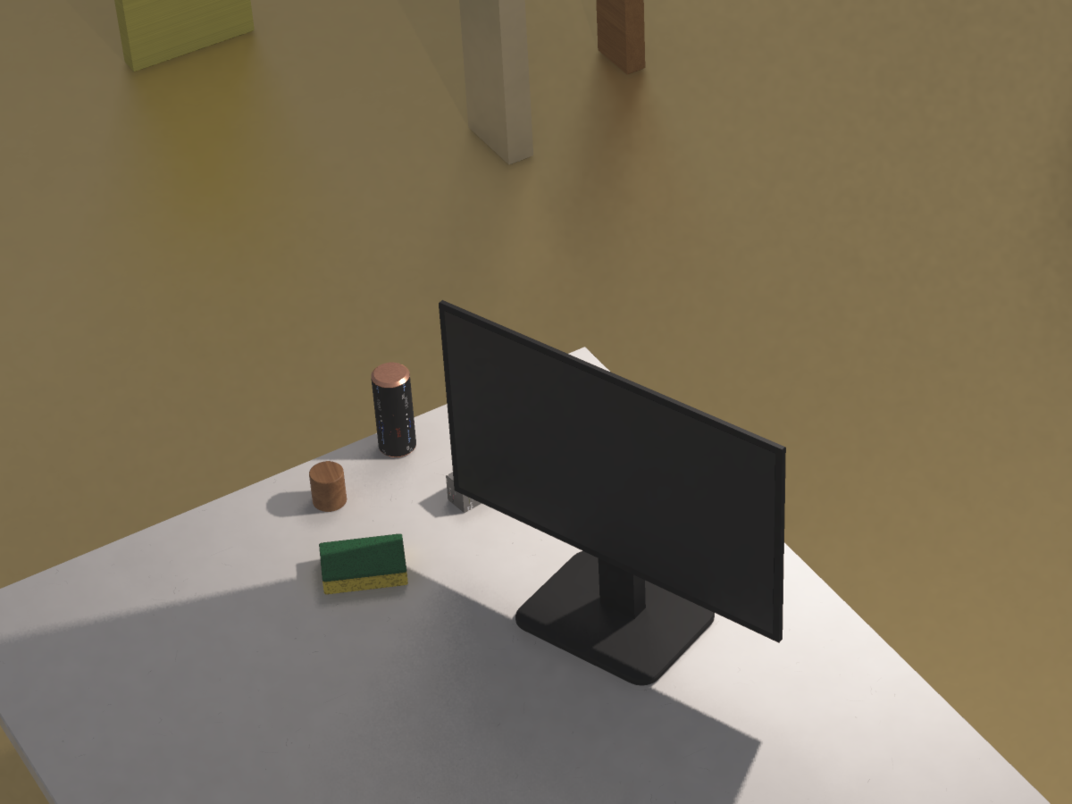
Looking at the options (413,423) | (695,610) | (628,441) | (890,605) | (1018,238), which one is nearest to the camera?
(628,441)

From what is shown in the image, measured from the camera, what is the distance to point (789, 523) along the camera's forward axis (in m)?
4.89

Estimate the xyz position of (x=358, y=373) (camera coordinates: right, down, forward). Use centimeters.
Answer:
(-34.0, -5.4, 527.3)

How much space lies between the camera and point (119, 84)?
6096 millimetres

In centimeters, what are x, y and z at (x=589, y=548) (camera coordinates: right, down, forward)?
(6.8, 18.7, 349.8)

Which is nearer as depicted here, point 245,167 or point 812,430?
point 812,430

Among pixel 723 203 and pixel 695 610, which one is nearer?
pixel 695 610

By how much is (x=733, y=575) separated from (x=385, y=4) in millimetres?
3221

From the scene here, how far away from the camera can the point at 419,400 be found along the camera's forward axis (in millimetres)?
5203

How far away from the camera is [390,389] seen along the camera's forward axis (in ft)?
12.25

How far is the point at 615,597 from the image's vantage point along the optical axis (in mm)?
3536

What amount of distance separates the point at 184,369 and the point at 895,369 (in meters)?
1.36

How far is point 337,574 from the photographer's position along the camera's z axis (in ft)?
11.80

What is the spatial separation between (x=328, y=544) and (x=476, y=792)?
0.47m

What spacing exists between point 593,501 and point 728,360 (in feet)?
6.08

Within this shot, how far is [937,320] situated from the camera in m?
5.32

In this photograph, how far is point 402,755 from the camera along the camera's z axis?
11.108ft
